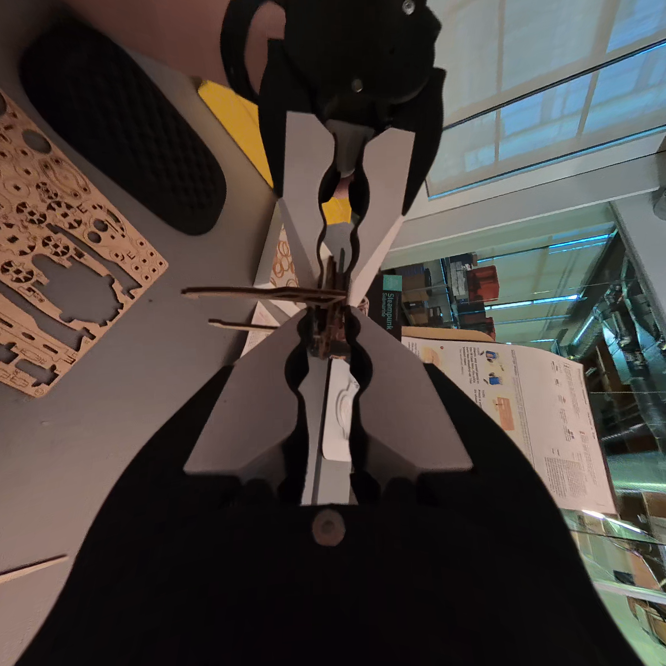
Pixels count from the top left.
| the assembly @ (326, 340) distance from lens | 149 millimeters |
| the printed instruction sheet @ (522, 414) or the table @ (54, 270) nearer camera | the table |
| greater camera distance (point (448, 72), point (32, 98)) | point (448, 72) |
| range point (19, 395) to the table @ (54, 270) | 97 millimeters |
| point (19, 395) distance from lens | 199 millimeters |
